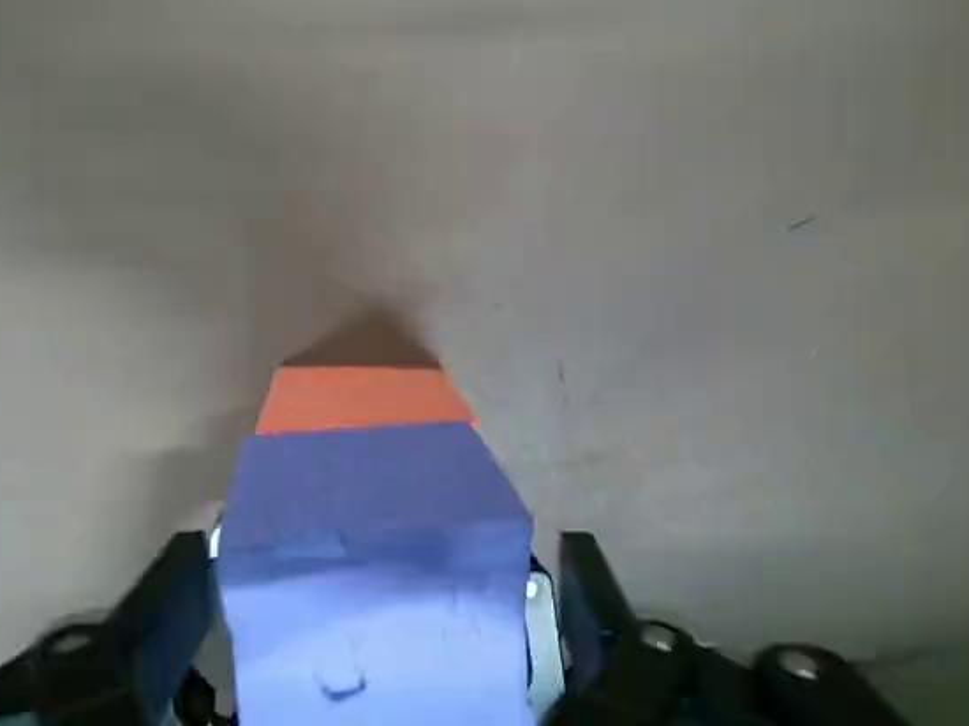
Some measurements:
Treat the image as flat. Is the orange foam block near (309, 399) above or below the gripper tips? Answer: Above.
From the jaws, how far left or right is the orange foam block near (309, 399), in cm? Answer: 2.6 centimetres to the left.
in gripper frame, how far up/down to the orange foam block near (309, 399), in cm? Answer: 2.2 centimetres up.
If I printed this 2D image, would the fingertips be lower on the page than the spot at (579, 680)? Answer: No.
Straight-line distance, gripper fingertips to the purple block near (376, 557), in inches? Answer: Approximately 1.6 inches.
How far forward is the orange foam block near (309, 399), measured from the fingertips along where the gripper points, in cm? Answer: Approximately 4.8 centimetres.
